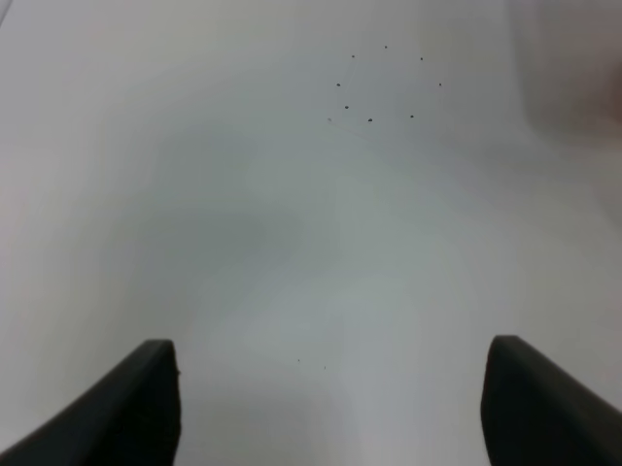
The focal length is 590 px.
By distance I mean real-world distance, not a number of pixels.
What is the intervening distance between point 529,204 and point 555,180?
31mm

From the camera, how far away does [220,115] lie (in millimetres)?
484

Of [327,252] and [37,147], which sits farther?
[37,147]

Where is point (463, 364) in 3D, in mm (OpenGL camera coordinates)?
(92, -81, -356)

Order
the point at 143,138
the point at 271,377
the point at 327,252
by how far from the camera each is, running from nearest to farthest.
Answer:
the point at 271,377, the point at 327,252, the point at 143,138

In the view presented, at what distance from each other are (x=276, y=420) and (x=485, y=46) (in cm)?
36.2

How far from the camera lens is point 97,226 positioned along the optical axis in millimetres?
428

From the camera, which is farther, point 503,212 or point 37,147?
point 37,147

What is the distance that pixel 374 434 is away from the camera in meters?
0.336

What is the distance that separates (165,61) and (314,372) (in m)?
0.316

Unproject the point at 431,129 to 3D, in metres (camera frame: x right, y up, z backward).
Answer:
(0.095, 0.079, -0.464)

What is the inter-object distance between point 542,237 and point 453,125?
11.6 cm

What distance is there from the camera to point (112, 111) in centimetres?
49.3

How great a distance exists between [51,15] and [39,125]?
0.490 feet

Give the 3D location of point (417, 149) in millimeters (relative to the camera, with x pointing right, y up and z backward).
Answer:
(83, 62, -453)

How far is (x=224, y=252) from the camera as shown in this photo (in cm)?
40.9

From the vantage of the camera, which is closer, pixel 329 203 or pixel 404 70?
pixel 329 203

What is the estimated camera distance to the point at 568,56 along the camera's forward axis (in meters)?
0.502

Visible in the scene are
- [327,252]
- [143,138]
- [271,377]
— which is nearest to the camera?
[271,377]

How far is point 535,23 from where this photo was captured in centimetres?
52.7

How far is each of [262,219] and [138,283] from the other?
0.313 feet

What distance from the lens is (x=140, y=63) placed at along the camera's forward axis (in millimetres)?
525

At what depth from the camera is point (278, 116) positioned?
0.480 meters
